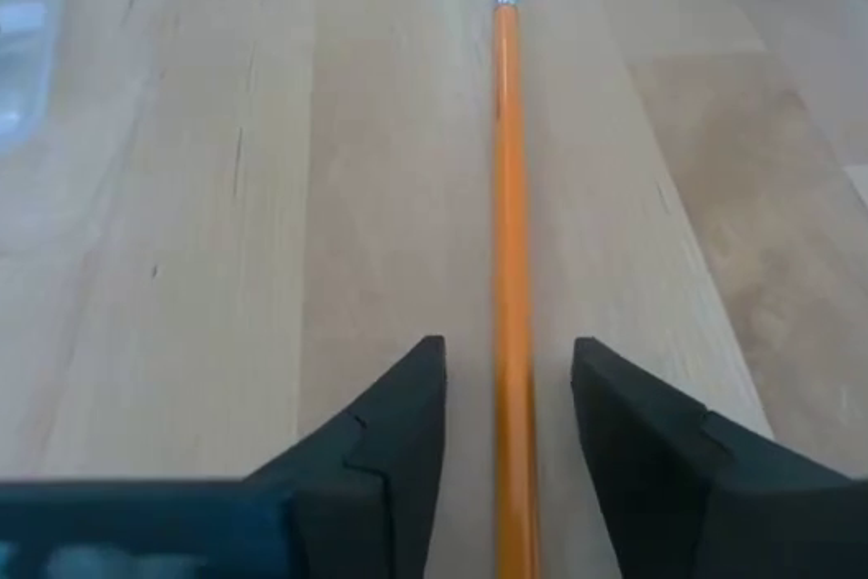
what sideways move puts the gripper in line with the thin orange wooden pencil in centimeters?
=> left: 0.3
